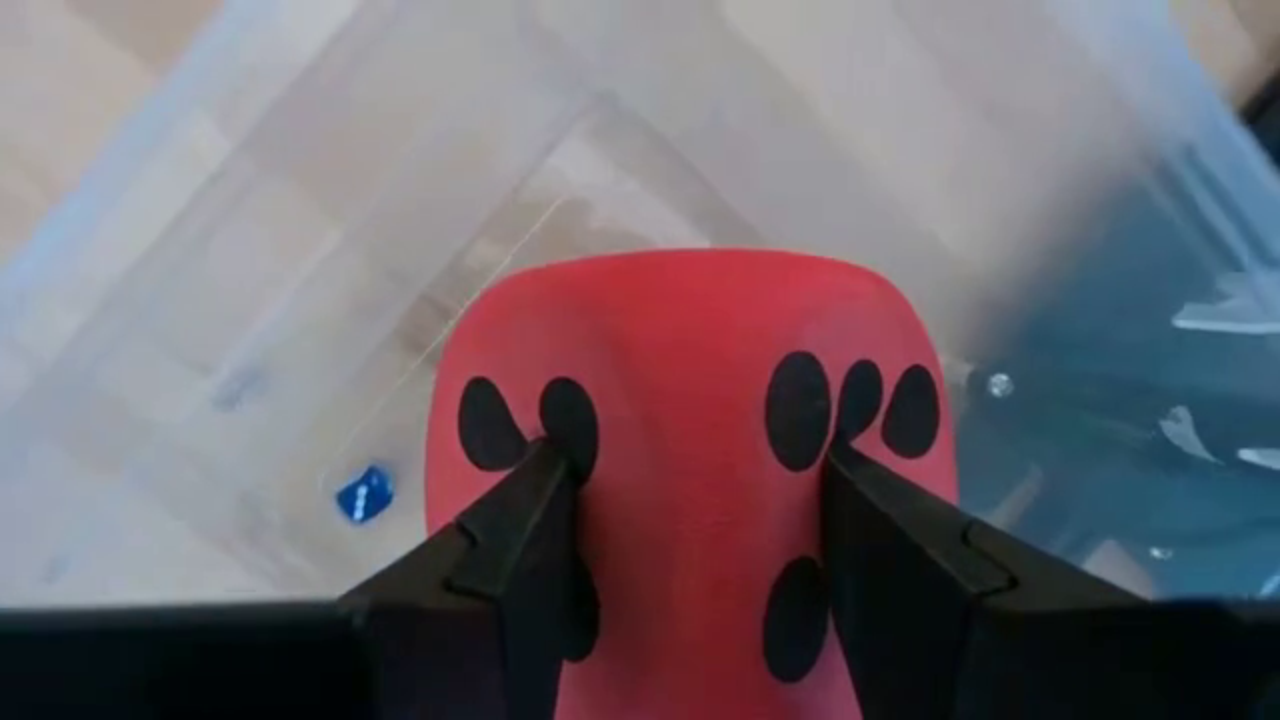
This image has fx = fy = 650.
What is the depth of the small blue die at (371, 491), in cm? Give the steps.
Actual size ≈ 2.0 cm
Endpoints: (345, 512), (391, 477)
Size in the image = √((391 − 345)² + (512 − 477)²) = 58 px
Distance from the camera = focal length × actual size / size in the image = 650 × 2.0 / 58 = 22.4 cm
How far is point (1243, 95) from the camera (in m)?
0.26
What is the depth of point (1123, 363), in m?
0.23
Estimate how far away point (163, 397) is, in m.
0.22
